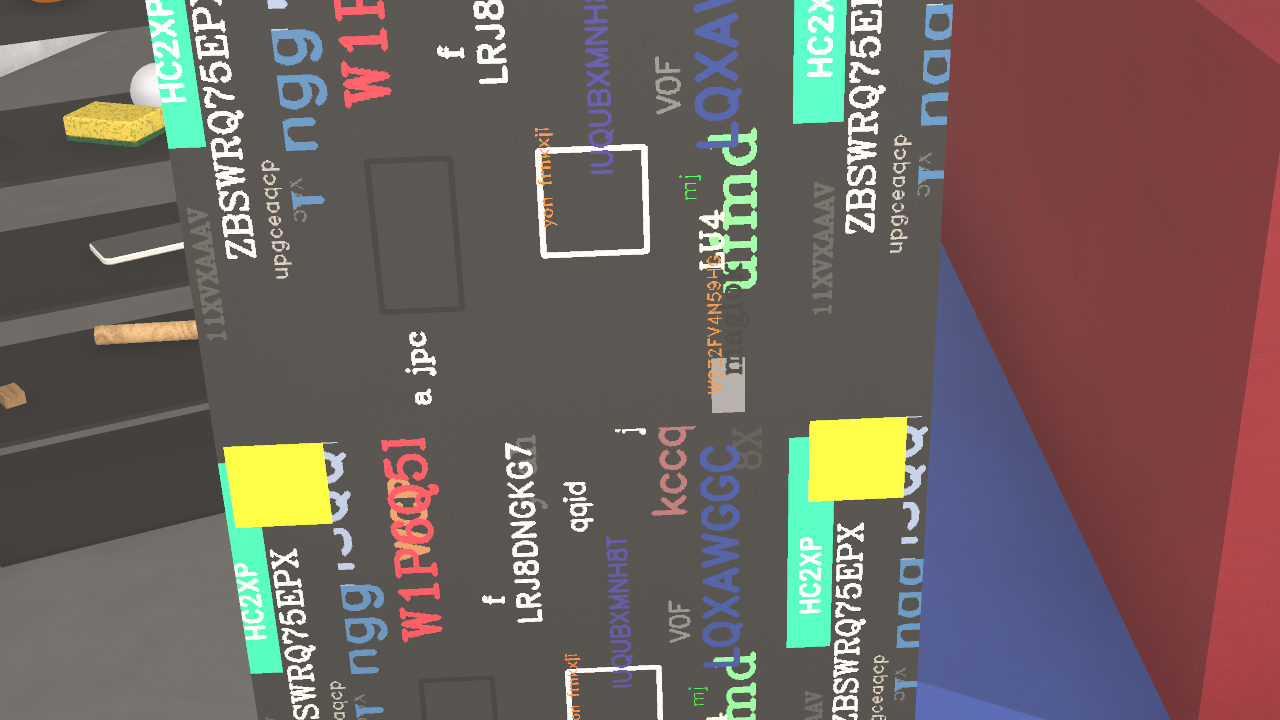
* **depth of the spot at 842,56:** 0.192 m
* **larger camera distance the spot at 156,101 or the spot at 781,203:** The spot at 156,101
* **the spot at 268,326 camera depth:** 0.203 m
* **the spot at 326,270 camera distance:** 0.201 m
